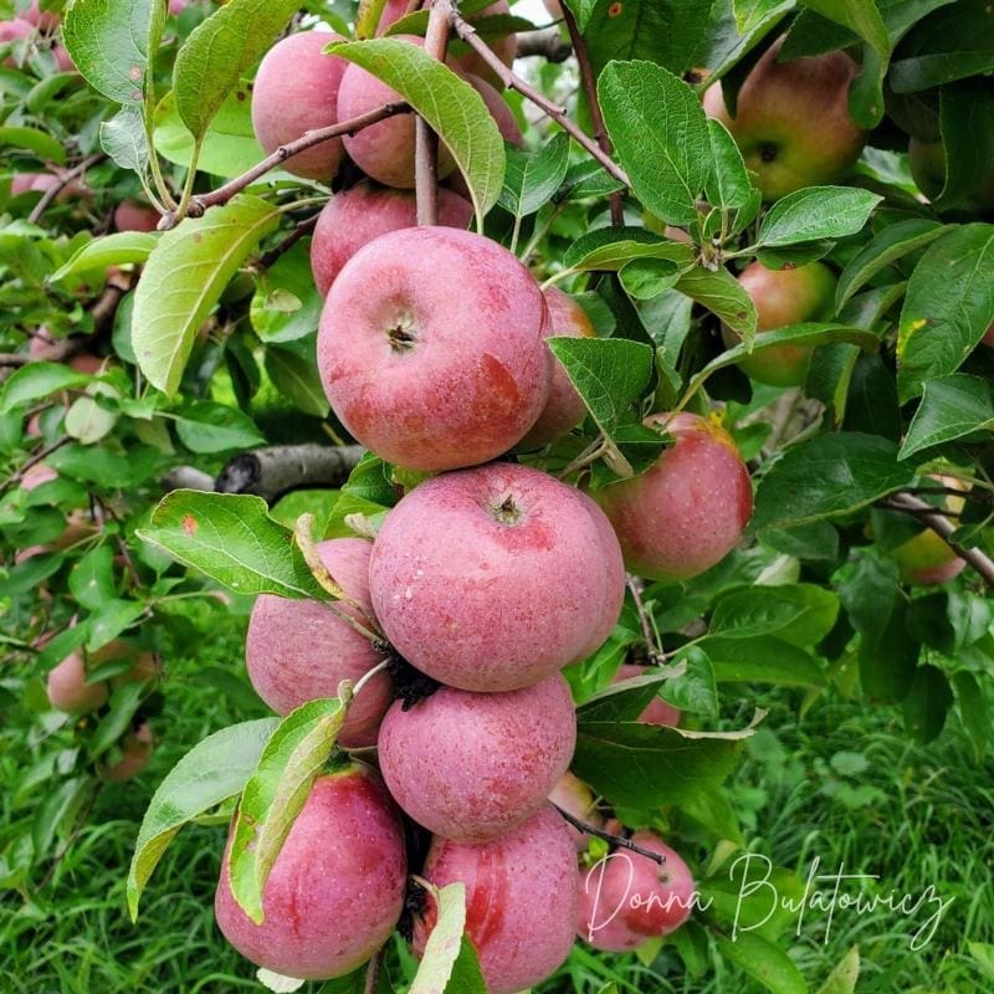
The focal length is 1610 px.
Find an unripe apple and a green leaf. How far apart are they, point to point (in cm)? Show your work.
Unripe apple: pixel (491, 577), depth ≈ 47.9 cm
Green leaf: pixel (280, 793), depth ≈ 46.1 cm
Difference in the image plane ≈ 8.6 cm
Depth difference = 47.9 − 46.1 = 1.8 cm
Total distance = √(difference in the image plane² + depth difference²) = √(8.6² + 1.8²) = 8.8 cm
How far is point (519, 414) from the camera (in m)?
0.496
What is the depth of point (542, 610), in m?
0.481
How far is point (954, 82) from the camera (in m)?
0.623
